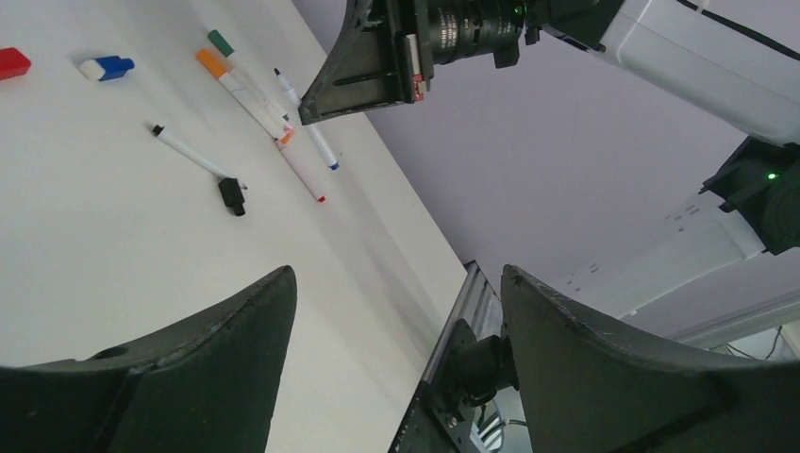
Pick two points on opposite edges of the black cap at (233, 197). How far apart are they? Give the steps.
Real size ≈ 3.3 cm
Endpoints: (226, 179), (240, 215)
Size in pixels = sqrt((240 - 226)^2 + (215 - 179)^2) = 39 px
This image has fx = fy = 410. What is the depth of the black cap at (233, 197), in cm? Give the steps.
Distance from the camera = focal length * real size / size in pixels = 410 * 3.3 / 39 = 34.7 cm
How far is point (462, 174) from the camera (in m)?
0.754
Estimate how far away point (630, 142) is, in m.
0.659
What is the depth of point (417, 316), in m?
0.515
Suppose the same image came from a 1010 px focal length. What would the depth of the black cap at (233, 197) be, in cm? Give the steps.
Distance from the camera = focal length * real size / size in pixels = 1010 * 3.3 / 39 = 85.5 cm
